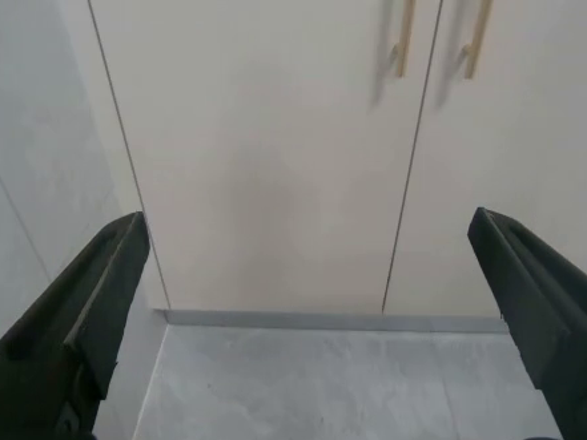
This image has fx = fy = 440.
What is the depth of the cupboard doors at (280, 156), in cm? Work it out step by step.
Physical size ≈ 40.7 cm
Opposite edges: (133, 156), (410, 156)
Size in pixels = 410 − 133 = 277 px
Distance = focal length × physical size / size in pixels = 440 × 40.7 / 277 = 64.6 cm
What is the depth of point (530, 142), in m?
0.616
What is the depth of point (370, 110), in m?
0.589
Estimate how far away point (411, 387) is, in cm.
83.8
